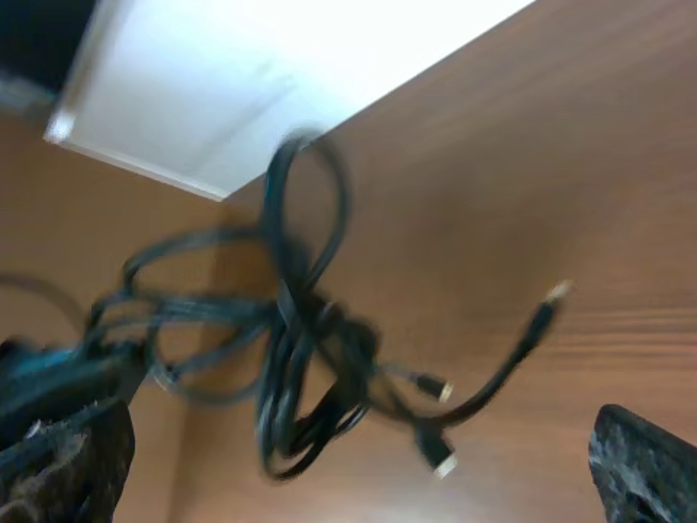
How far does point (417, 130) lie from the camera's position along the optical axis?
26.14 inches

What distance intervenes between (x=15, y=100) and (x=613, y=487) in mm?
1184

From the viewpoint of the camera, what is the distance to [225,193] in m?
1.179

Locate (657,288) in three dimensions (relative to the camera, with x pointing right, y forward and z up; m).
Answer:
(0.249, 0.369, -0.022)

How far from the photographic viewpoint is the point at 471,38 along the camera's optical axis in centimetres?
62.0

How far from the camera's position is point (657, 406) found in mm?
349

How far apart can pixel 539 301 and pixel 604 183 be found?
12.5 centimetres

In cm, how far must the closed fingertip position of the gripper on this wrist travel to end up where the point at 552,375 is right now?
37.8

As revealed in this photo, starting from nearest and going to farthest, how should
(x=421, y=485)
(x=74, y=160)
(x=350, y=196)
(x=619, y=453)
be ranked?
1. (x=619, y=453)
2. (x=421, y=485)
3. (x=350, y=196)
4. (x=74, y=160)

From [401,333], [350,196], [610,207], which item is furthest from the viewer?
[350,196]

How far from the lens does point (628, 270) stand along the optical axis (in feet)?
1.282

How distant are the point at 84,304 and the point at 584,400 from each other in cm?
92.1

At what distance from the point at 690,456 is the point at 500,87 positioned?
1.841ft

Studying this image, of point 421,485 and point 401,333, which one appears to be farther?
point 401,333

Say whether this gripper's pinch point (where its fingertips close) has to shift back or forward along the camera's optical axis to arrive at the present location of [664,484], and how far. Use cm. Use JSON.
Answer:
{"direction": "back", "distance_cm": 2.3}

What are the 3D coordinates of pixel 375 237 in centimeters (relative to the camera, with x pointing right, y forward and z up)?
(3.9, 67.7, 3.5)

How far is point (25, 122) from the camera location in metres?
0.959

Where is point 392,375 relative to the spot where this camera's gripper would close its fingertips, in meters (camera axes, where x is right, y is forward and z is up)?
(0.051, 0.481, -0.105)

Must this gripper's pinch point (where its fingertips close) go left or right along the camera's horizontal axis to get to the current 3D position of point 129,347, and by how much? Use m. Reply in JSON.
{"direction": "left", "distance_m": 0.115}

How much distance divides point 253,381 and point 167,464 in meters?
0.352

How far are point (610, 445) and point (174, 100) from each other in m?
0.875

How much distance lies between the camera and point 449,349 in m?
0.520

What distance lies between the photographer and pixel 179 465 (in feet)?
3.299

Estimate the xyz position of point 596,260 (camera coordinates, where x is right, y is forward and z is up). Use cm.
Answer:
(22.3, 41.5, 0.1)

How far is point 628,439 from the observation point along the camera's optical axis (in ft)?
0.269

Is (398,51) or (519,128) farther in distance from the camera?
(398,51)

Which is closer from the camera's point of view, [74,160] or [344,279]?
[344,279]
